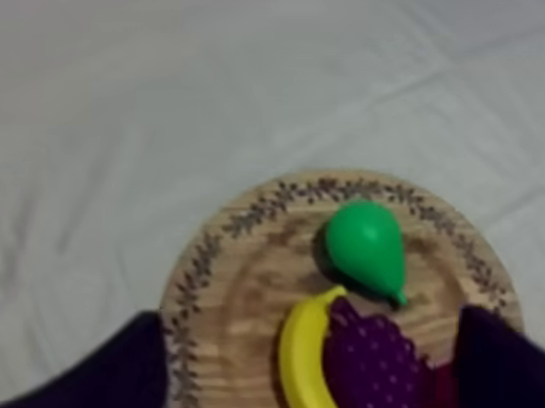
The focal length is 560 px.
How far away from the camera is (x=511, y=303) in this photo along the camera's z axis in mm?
484

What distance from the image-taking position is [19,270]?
1.546ft

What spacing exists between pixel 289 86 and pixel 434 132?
0.16 metres

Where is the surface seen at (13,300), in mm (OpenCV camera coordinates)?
(-234, 86, 458)

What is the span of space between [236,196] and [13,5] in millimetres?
398

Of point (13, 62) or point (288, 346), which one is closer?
point (288, 346)

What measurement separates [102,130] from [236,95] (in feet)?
0.47

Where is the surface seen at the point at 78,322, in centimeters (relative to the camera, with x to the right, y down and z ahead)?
(-16.9, 10.2, 45.6)

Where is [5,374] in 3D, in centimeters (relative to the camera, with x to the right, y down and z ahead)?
(-23.5, 14.7, 42.9)

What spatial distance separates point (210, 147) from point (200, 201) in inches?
2.40

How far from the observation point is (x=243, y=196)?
51.2 centimetres

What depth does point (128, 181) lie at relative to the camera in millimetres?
520

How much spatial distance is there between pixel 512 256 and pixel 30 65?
1.829ft

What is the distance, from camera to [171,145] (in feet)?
1.78

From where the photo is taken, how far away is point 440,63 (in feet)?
2.05

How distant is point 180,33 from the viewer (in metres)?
0.61

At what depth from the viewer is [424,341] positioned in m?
0.47

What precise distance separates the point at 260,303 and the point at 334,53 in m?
0.30

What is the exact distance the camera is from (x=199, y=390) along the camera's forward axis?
0.43 m

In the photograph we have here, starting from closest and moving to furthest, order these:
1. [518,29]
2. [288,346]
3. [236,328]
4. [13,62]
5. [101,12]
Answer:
[288,346]
[236,328]
[13,62]
[101,12]
[518,29]

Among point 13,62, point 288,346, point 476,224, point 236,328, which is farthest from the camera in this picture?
point 13,62

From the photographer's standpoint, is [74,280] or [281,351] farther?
[74,280]

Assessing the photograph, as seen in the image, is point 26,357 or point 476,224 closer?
point 26,357
